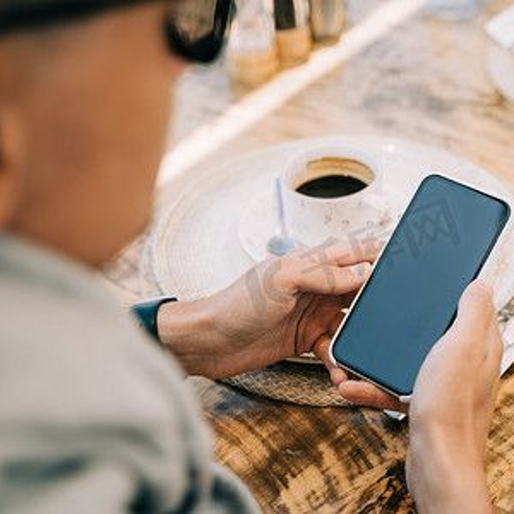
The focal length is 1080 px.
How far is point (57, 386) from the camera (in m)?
0.520
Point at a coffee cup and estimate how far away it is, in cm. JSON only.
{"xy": [333, 194], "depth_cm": 83.3}
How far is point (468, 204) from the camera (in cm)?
76.2
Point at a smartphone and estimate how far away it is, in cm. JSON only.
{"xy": [418, 283], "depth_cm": 73.6}
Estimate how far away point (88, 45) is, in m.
0.514
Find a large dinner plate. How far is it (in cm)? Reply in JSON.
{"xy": [244, 182], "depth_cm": 89.0}
